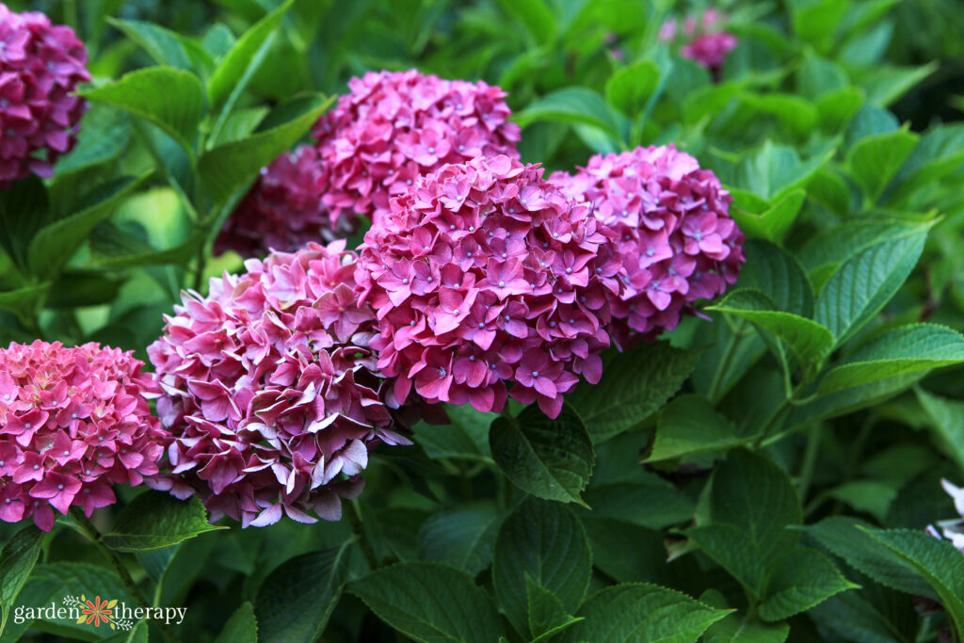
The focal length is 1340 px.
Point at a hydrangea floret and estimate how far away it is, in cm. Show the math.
Location: (273, 390)
Edges: (248, 524), (297, 250)
Apparent size = sqrt((297 - 248)**2 + (524 - 250)**2) = 278 px
Real size ~ 14.7 cm
Distance from the camera = focal length * real size / apparent size = 1340 * 14.7 / 278 = 70.9 cm
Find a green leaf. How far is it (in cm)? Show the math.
Location: (252, 153)
Edges: (203, 184), (333, 98)
Apparent size = sqrt((333 - 203)**2 + (184 - 98)**2) = 156 px
Real size ~ 9.9 cm
Distance from the camera = focal length * real size / apparent size = 1340 * 9.9 / 156 = 85.0 cm
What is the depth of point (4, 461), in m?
0.67
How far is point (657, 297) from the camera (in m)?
0.73
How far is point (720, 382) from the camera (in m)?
0.88
